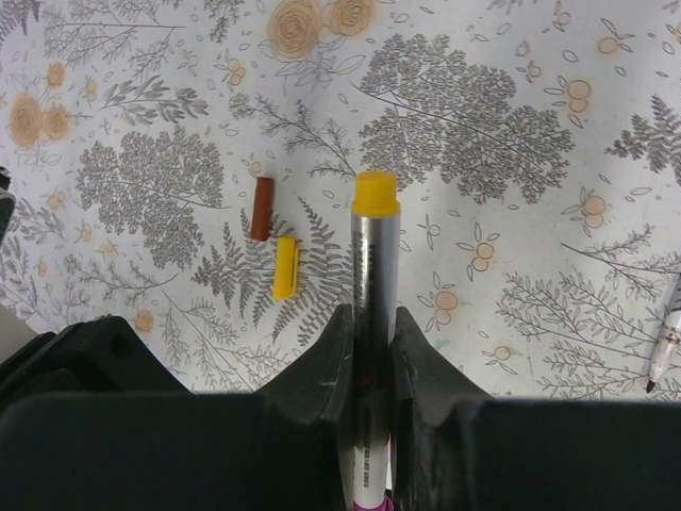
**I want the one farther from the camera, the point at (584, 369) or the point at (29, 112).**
The point at (29, 112)

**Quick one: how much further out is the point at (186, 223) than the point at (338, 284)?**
5.3 cm

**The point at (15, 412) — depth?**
3.6 cm

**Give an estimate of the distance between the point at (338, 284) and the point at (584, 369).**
15.1 cm

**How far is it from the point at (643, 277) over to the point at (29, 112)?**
48.8 cm

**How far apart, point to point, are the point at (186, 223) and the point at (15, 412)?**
32.7 cm

